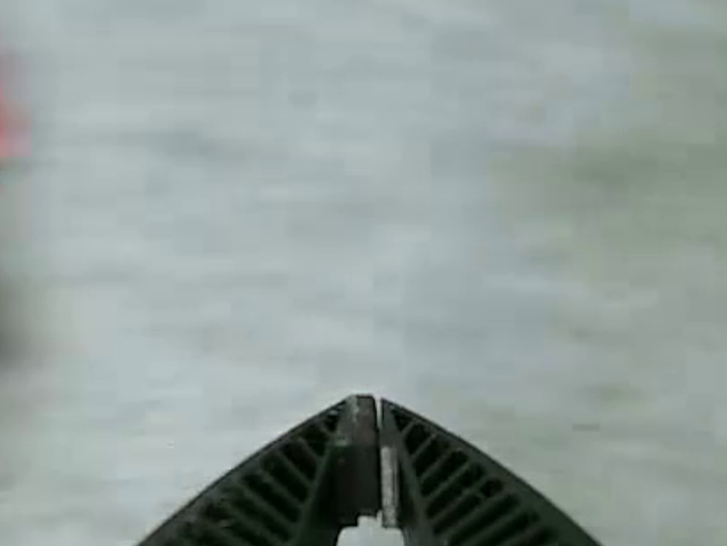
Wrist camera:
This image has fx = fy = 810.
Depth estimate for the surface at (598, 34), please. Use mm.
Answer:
The range from the camera to the surface at (598, 34) is 183 millimeters.
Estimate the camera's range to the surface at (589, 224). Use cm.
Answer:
In camera coordinates, the surface at (589, 224) has a depth of 19.8 centimeters.
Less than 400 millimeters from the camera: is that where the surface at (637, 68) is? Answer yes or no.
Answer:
Yes.
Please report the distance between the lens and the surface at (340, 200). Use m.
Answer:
The surface at (340, 200) appears at a camera distance of 0.210 meters.
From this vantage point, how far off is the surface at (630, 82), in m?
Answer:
In this image, the depth of the surface at (630, 82) is roughly 0.187 meters.
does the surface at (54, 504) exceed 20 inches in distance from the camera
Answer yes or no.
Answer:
No.
